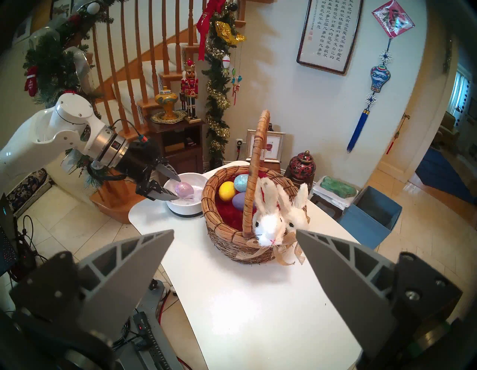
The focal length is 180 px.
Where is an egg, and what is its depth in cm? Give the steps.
Location: (184, 189)
Edge pixels: (178, 182), (189, 197)
Size in the image = √((189 - 178)² + (197 - 182)²) = 19 px
True size ≈ 4.9 cm
Distance from the camera = focal length · true size / size in the image = 180 · 4.9 / 19 = 46.4 cm
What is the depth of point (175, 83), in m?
1.290
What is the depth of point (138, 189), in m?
0.394
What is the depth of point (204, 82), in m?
1.231
